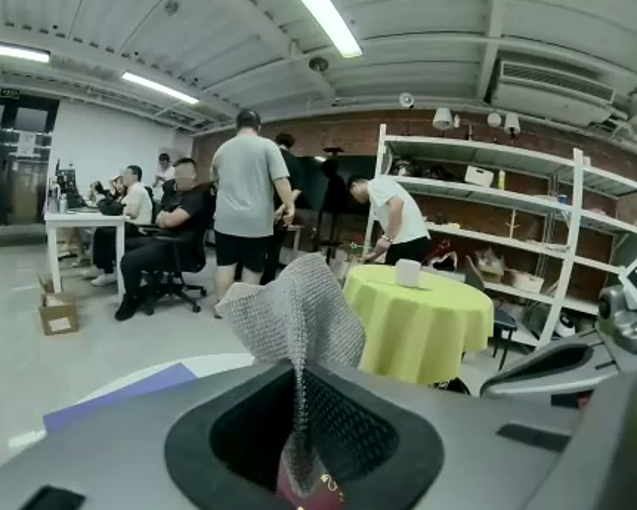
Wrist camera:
**Question:** Which is nearest the camera out of pixel 213,357 and the cloth at 296,311?
**Answer:** The cloth at 296,311.

**Question:** Estimate how far the cloth at 296,311 lies from pixel 280,102 in the physical scene.
**Answer:** Around 422.8 cm.

**Question:** In this picture, how far from the camera is pixel 280,102?
**Answer:** Around 334.7 cm.

**Question:** In this image, which is closer: pixel 356,392 or pixel 246,263?
**Answer:** Pixel 356,392.

